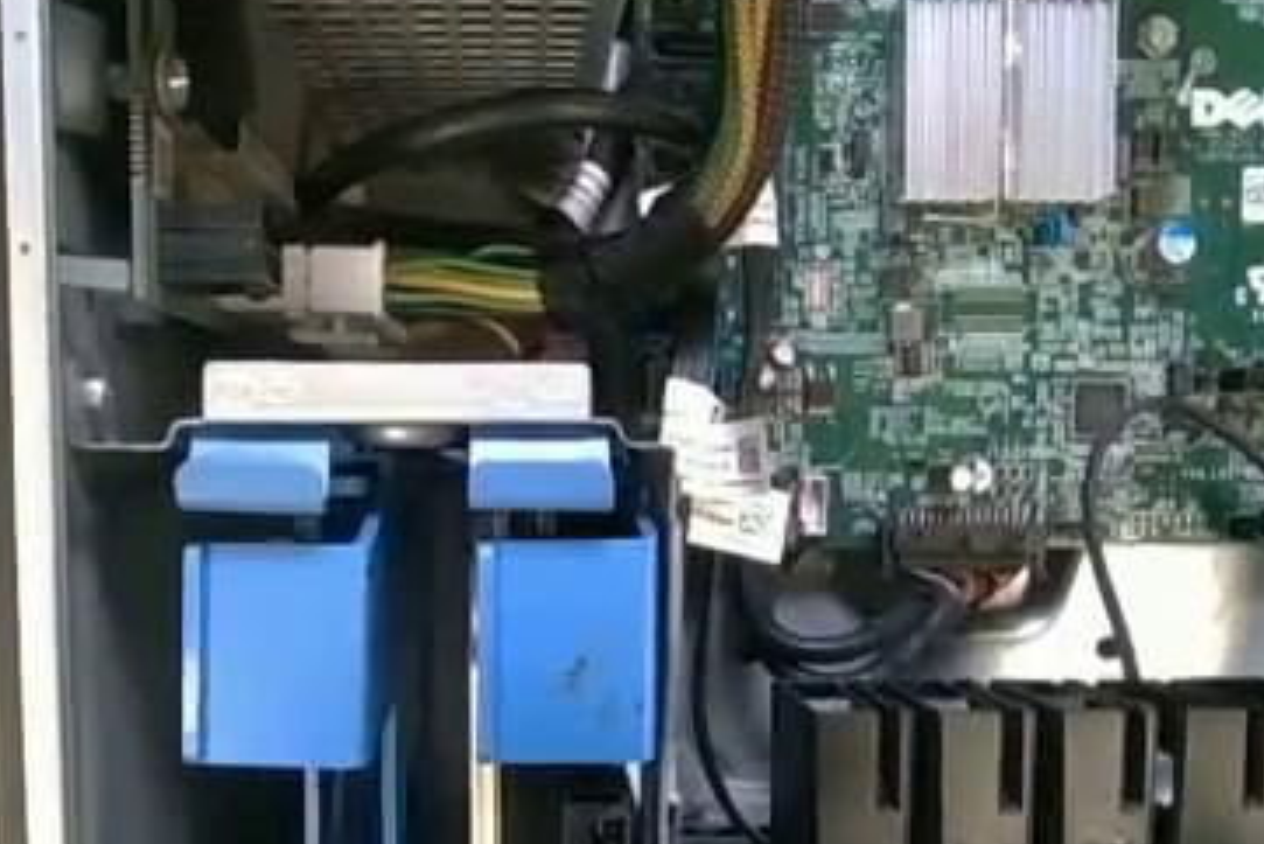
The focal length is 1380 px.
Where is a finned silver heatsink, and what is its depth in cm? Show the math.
Pixel: (1003, 71)
Edge pixels: (901, 96), (1115, 96)
Apparent size = 1115 - 901 = 214 px
Actual size: about 4.3 cm
Distance from the camera = focal length * actual size / apparent size = 1380 * 4.3 / 214 = 27.7 cm
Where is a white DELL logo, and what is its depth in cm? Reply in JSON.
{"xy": [1255, 113], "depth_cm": 29.1}
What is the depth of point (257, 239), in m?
0.173
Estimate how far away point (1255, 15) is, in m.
0.289
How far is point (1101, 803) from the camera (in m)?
0.227
